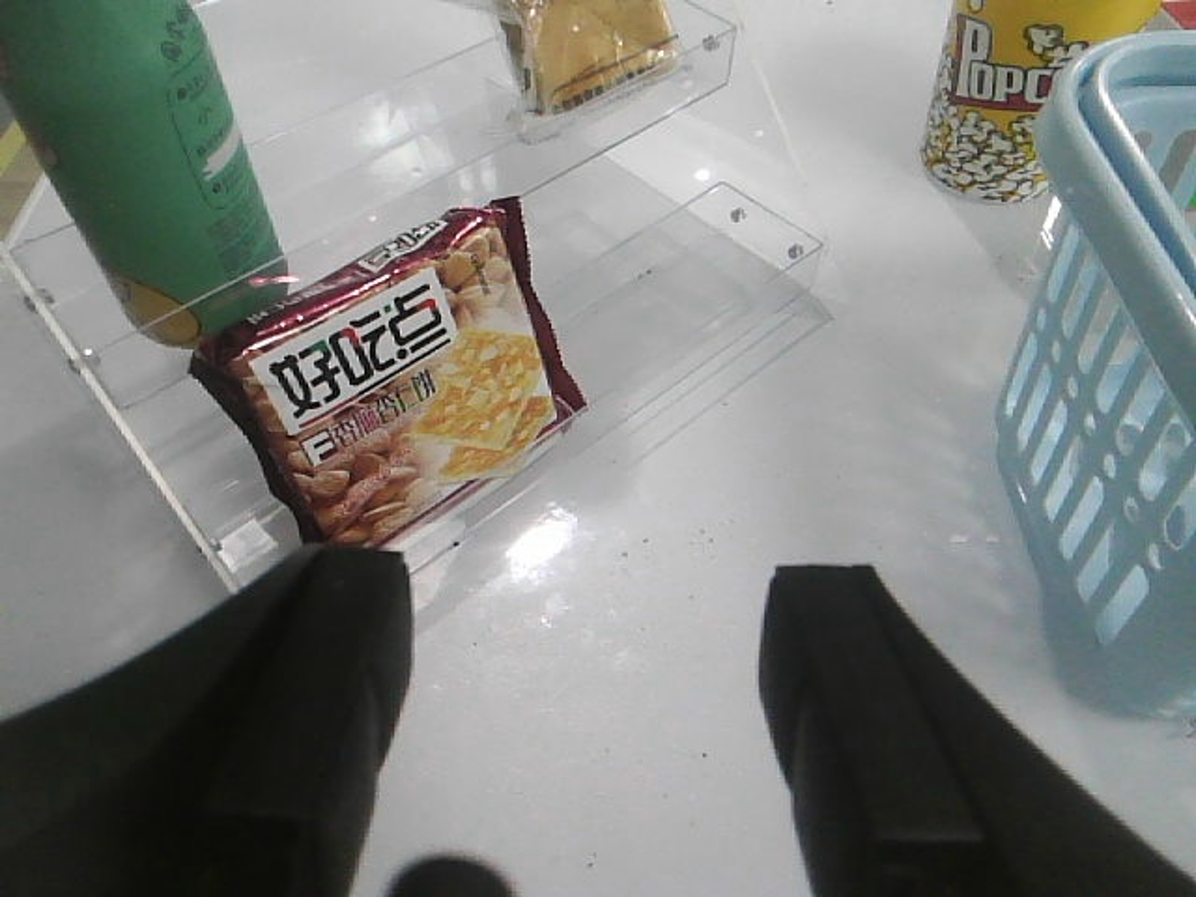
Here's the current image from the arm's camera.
Prompt: Suppose the image is mirrored across its horizontal midline. Is the green plastic bottle seen at 109,83 then left or right of centre?
Response: left

Prompt: Subtracting the camera distance of the yellow popcorn cup from that of the green plastic bottle seen at 109,83, is the result positive or negative?
Response: negative

Prompt: For the green plastic bottle seen at 109,83 and the yellow popcorn cup to be equally far from the camera by moving only the yellow popcorn cup, should the yellow popcorn cup go toward the camera or away from the camera?
Response: toward the camera

Prompt: If the maroon snack packet seen at 400,384 tows the yellow popcorn cup behind it, which way is the pair heading in the image, left or right?
Response: left

Prompt: Pushing the green plastic bottle seen at 109,83 leftward: does that bring it nearer the image centre?
Response: no

Prompt: Viewed upside down, would the maroon snack packet seen at 400,384 look higher in the photo than the yellow popcorn cup?
Response: yes

